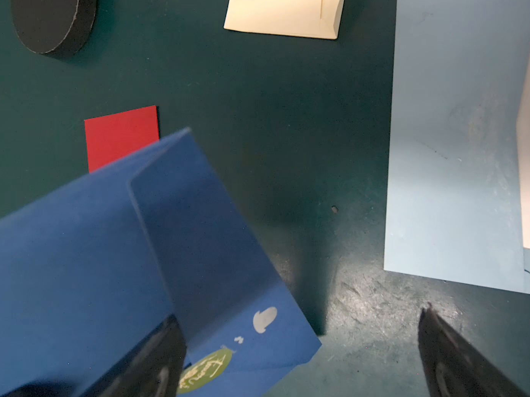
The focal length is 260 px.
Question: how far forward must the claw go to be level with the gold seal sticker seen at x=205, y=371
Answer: 1.0 centimetres

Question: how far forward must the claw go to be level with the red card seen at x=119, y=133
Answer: 22.0 centimetres

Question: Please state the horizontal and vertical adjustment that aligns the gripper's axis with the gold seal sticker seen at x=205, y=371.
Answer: Left: 4.5 centimetres, then down: 4.4 centimetres

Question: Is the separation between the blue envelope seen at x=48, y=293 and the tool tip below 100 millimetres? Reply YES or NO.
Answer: YES

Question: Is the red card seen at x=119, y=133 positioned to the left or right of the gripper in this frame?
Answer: Left

